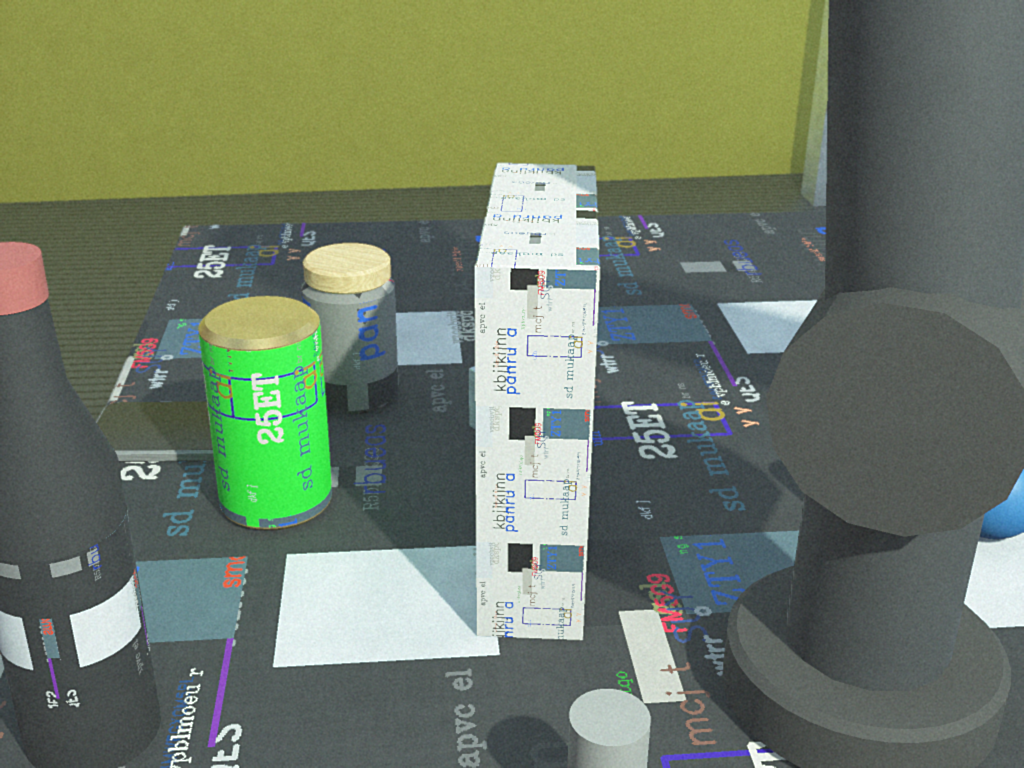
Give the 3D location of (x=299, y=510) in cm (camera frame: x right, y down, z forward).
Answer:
(-12.2, 7.3, 68.5)

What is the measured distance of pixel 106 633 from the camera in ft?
1.630

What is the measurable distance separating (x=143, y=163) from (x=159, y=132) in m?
0.110

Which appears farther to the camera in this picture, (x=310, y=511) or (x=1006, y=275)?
(x=310, y=511)

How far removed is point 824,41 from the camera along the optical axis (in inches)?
136.70

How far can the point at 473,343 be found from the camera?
915 mm

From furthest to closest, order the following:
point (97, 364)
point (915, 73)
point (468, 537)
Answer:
point (97, 364)
point (468, 537)
point (915, 73)

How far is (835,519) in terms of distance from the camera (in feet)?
1.644

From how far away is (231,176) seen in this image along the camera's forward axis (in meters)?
3.652

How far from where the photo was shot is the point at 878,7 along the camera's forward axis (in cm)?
40.8

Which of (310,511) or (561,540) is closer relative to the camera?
(561,540)

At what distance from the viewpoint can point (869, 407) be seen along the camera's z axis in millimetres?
451

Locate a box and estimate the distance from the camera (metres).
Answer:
(535, 398), 0.543 metres

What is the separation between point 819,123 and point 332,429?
3.037 m

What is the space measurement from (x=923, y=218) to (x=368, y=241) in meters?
0.738

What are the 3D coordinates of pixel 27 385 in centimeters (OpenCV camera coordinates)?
(-18.3, 0.1, 45.0)

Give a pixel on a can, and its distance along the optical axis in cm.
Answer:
[267,411], 65.0 cm

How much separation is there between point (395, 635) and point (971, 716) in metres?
0.274

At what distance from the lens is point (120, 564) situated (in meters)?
0.495
